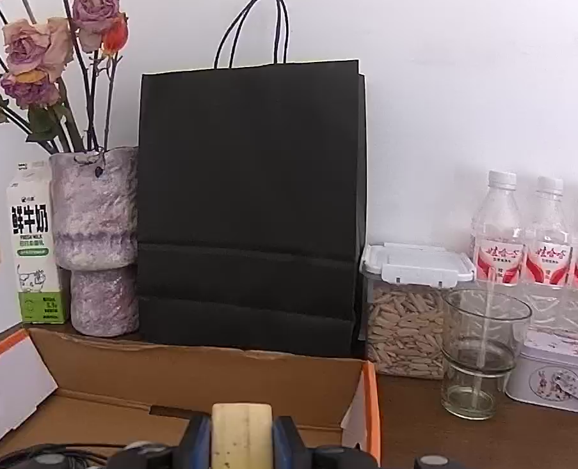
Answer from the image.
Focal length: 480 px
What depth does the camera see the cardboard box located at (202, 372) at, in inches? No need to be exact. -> 15 in
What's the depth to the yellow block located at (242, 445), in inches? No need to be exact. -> 4 in
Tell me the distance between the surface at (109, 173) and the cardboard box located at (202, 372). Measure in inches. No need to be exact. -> 11 in
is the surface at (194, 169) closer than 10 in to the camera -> no
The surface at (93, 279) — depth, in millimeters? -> 557 mm
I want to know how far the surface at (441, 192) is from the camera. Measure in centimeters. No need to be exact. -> 55 cm
